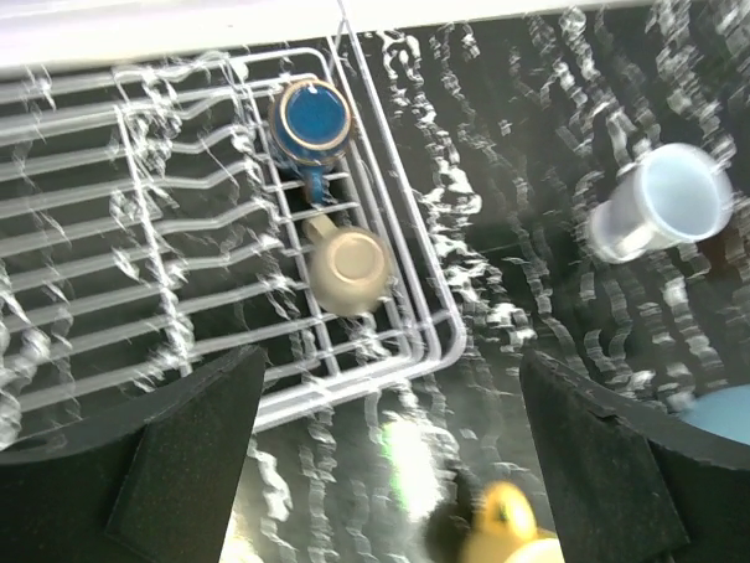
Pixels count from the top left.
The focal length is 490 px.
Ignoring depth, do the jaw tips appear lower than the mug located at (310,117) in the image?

yes

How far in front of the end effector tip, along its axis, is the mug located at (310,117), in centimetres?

24.5 centimetres

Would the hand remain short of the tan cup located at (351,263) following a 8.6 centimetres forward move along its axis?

yes

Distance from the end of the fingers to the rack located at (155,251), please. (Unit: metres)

0.335 metres

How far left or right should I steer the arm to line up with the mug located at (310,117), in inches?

left by 2.5 inches

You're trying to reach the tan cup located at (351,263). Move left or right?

left

